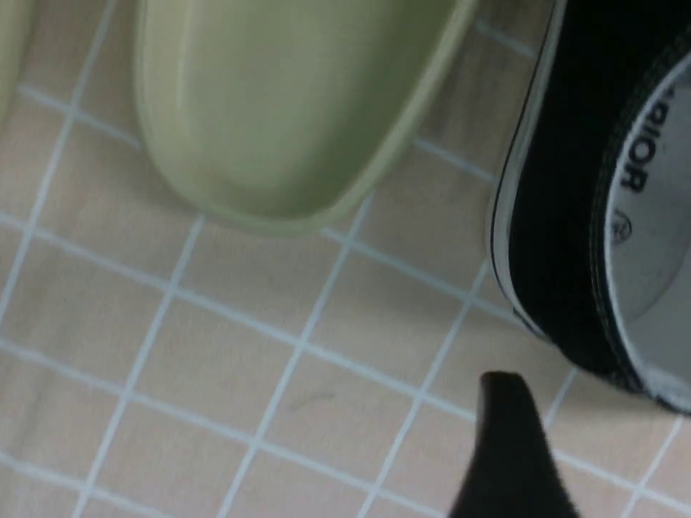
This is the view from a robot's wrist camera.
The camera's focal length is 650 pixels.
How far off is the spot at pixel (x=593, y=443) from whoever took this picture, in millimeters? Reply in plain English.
In camera coordinates, the spot at pixel (x=593, y=443) has a depth of 247mm.
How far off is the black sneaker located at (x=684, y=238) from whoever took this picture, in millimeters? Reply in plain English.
In camera coordinates, the black sneaker located at (x=684, y=238) has a depth of 229mm.
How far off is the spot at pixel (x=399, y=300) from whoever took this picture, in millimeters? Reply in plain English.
In camera coordinates, the spot at pixel (x=399, y=300) has a depth of 233mm.
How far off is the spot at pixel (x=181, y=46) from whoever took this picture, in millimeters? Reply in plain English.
In camera coordinates, the spot at pixel (x=181, y=46) has a depth of 189mm.
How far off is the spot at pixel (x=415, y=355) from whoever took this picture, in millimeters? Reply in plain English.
In camera coordinates, the spot at pixel (x=415, y=355) has a depth of 238mm.
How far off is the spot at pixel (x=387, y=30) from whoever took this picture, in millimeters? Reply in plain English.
In camera coordinates, the spot at pixel (x=387, y=30) has a depth of 196mm.
